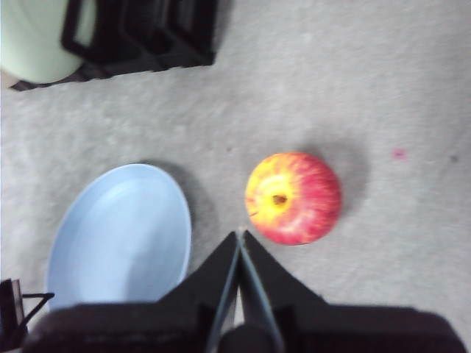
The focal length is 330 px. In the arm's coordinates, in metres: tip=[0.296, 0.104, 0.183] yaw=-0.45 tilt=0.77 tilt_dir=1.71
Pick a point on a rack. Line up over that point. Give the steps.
Rack: pixel (148, 33)
Where the gripper would land: (335, 250)
Gap right in the picture ≈ -0.185 m
Gap up in the picture ≈ 0.240 m
Picture right, in the arm's axes = (cos(yaw), sin(yaw)) = (cos(-0.45), sin(-0.45)) = (0.900, -0.435)
Picture up, in the arm's axes = (-sin(yaw), cos(yaw)) = (0.435, 0.900)
Move = gap right × picture right + gap up × picture up = -0.185 × (0.900, -0.435) + 0.240 × (0.435, 0.900) = (-0.062, 0.296) m
Goal = tip + move = (0.296, 0.104) + (-0.062, 0.296) = (0.234, 0.400) m
Length of the move = √((-0.062)² + 0.296²) = 0.302 m
Lined up before the move (within 0.02 m)? 0.302 ≥ 0.02, so no
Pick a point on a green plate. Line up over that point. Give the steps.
Green plate: pixel (37, 37)
Where the gripper would land: (335, 250)
Gap right in the picture ≈ -0.281 m
Gap up in the picture ≈ 0.224 m
Picture right, in the arm's axes = (cos(yaw), sin(yaw)) = (cos(-0.45), sin(-0.45)) = (0.900, -0.435)
Picture up, in the arm's axes = (-sin(yaw), cos(yaw)) = (0.435, 0.900)
Move = gap right × picture right + gap up × picture up = -0.281 × (0.900, -0.435) + 0.224 × (0.435, 0.900) = (-0.155, 0.324) m
Goal = tip + move = (0.296, 0.104) + (-0.155, 0.324) = (0.141, 0.428) m
Length of the move = √((-0.155)² + 0.324²) = 0.359 m
Lined up before the move (within 0.02 m)? 0.359 ≥ 0.02, so no
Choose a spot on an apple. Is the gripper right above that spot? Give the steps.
Apple: pixel (294, 197)
Where the gripper would land: (335, 250)
Gap right in the picture ≈ -0.013 m
Gap up in the picture ≈ 0.036 m
Picture right, in the arm's axes = (cos(yaw), sin(yaw)) = (cos(-0.45), sin(-0.45)) = (0.900, -0.435)
Picture up, in the arm's axes = (-sin(yaw), cos(yaw)) = (0.435, 0.900)
Move = gap right × picture right + gap up × picture up = -0.013 × (0.900, -0.435) + 0.036 × (0.435, 0.900) = (0.004, 0.038) m
Goal = tip + move = (0.296, 0.104) + (0.004, 0.038) = (0.300, 0.142) m
Length of the move = √(0.004² + 0.038²) = 0.038 m
Lined up (within 0.02 m)? 0.038 ≥ 0.02, so no
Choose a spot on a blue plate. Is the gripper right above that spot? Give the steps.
Blue plate: pixel (121, 232)
Where the gripper would land: (335, 250)
Gap right in the picture ≈ -0.256 m
Gap up in the picture ≈ 0.023 m
Picture right, in the arm's axes = (cos(yaw), sin(yaw)) = (cos(-0.45), sin(-0.45)) = (0.900, -0.435)
Picture up, in the arm's axes = (-sin(yaw), cos(yaw)) = (0.435, 0.900)
Move = gap right × picture right + gap up × picture up = -0.256 × (0.900, -0.435) + 0.023 × (0.435, 0.900) = (-0.220, 0.132) m
Goal = tip + move = (0.296, 0.104) + (-0.220, 0.132) = (0.076, 0.236) m
Length of the move = √((-0.220)² + 0.132²) = 0.257 m
Lined up (within 0.02 m)? 0.257 ≥ 0.02, so no
